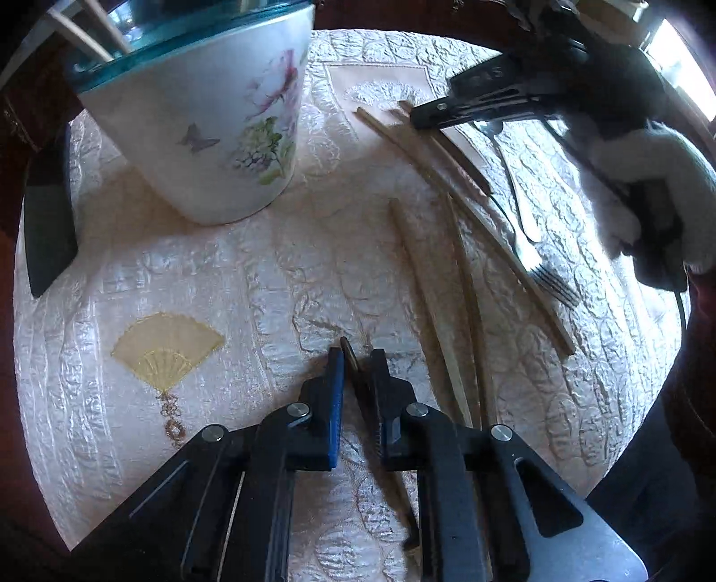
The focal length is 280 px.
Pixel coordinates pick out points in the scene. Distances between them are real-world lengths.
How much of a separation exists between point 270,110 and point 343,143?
89 mm

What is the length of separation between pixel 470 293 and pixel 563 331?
0.241 feet

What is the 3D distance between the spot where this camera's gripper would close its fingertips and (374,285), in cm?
4.0

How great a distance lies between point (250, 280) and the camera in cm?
13.4

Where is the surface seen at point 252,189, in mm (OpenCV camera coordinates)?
(-54, -55, 132)

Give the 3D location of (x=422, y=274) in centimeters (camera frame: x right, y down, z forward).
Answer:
(3.6, -1.0, 14.2)

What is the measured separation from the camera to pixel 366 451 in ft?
0.355

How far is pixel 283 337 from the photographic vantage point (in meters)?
0.124

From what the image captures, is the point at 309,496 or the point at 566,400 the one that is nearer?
the point at 309,496

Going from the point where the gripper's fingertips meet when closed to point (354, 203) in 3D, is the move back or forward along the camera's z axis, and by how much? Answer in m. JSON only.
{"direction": "forward", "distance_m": 0.025}

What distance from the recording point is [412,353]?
127 mm

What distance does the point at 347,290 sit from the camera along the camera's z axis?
13.6 cm

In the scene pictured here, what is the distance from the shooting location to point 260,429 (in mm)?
70

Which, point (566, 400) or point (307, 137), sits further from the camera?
point (307, 137)

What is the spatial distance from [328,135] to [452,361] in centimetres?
16.9

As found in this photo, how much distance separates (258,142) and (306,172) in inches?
2.35

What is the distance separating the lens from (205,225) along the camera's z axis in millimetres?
144

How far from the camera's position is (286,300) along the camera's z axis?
5.16 inches

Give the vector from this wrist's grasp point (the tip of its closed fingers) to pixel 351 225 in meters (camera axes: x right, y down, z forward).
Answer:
(-0.001, -0.072, 0.020)

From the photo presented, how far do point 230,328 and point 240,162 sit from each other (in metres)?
0.079

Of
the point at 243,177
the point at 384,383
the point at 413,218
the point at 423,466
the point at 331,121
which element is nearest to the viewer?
the point at 423,466

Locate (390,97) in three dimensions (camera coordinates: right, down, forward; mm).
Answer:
(32, -173, 199)

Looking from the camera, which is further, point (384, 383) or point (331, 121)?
point (331, 121)

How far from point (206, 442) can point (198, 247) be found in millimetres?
112

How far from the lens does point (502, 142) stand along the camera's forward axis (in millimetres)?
203

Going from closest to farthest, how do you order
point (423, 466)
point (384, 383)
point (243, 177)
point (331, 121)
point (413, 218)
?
point (423, 466) < point (384, 383) < point (243, 177) < point (413, 218) < point (331, 121)

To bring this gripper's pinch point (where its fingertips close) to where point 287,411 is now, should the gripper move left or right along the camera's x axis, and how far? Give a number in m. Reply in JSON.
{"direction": "left", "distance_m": 0.021}
